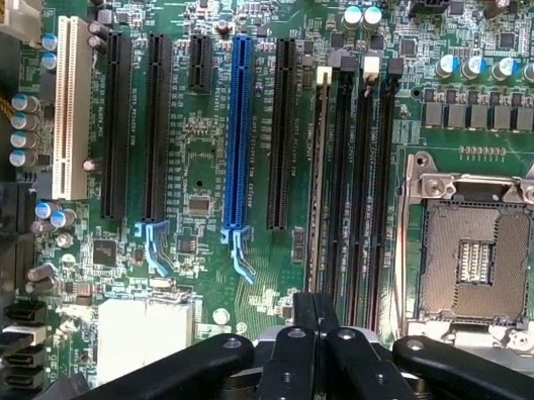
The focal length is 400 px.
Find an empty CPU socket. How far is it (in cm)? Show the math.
Pixel: (479, 259)
Edges: (472, 320), (479, 203)
Apparent size = √((479 − 472)² + (320 − 203)²) = 117 px
Actual size ≈ 5.6 cm
Distance = focal length × actual size ÷ apparent size = 400 × 5.6 ÷ 117 = 19.1 cm
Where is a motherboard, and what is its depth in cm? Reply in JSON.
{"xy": [200, 163], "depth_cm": 19.7}
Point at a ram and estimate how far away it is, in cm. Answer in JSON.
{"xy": [318, 188], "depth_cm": 19.2}
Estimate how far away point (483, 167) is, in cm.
18.9
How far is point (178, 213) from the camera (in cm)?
19.9
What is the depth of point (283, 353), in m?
0.10
